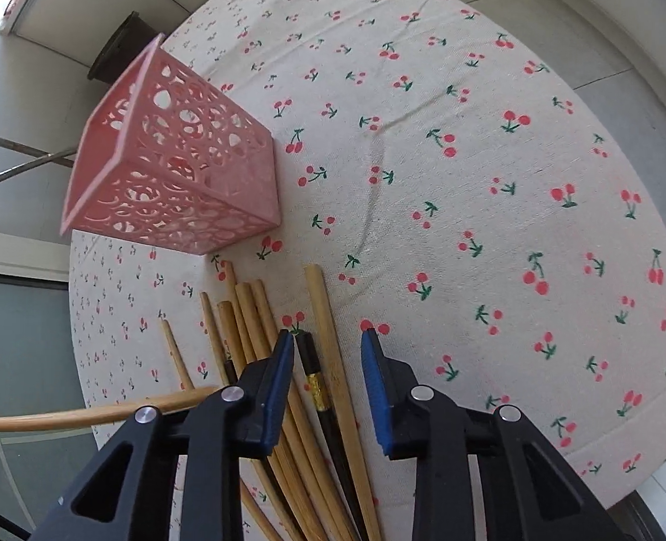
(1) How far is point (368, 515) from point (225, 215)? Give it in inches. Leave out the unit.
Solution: 7.0
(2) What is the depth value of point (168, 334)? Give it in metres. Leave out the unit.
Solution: 0.195
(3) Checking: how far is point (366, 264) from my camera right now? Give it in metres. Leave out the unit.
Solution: 0.142
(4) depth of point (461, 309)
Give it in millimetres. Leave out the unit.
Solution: 121
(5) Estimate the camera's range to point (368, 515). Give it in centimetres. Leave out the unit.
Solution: 11.9
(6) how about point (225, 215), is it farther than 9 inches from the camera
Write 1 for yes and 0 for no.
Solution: 0
